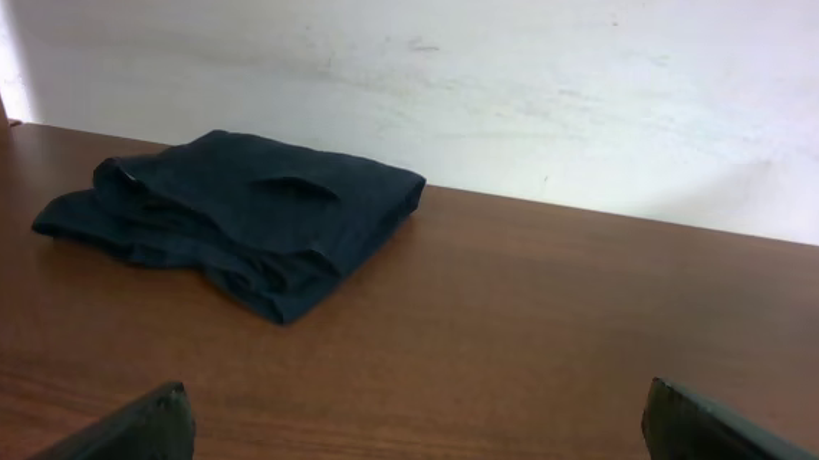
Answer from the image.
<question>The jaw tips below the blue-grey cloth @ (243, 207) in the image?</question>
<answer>Yes.</answer>
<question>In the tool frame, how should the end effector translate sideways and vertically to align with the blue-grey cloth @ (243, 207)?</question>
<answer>The in-plane displacement from the gripper axis to the blue-grey cloth @ (243, 207) amounts to 16.4 centimetres to the left and 8.9 centimetres down.</answer>
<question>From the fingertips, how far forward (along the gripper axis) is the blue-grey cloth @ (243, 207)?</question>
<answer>Projected onto the approach axis, the distance from the fingertips to the blue-grey cloth @ (243, 207) comes to 32.4 centimetres.</answer>
